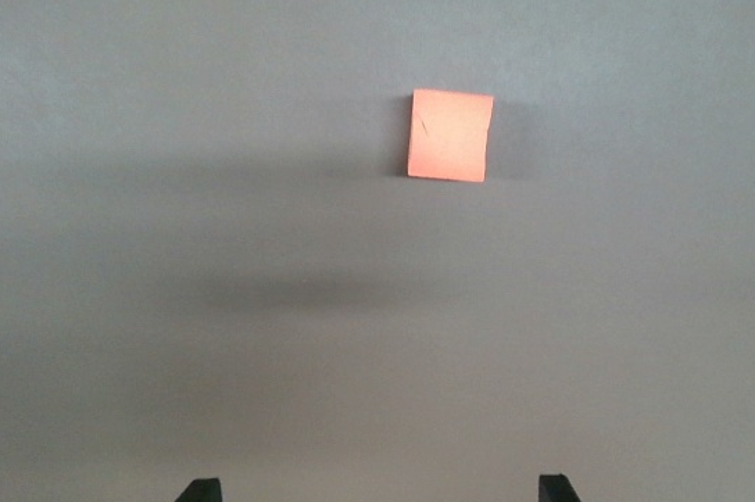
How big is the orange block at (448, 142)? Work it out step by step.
Physical span ≈ 6.6 cm
Endpoints: (445, 179), (453, 92)
Apparent span = √((453 - 445)² + (179 - 92)²) = 87 px
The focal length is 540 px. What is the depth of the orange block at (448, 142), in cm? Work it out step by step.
Distance = focal length · physical span / apparent span = 540 · 6.6 / 87 = 41.0 cm
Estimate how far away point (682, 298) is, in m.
0.503
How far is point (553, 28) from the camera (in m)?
0.432
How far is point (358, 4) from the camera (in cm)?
42.7
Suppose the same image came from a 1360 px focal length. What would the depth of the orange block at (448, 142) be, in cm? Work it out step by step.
Distance = focal length · physical span / apparent span = 1360 · 6.6 / 87 = 103.2 cm
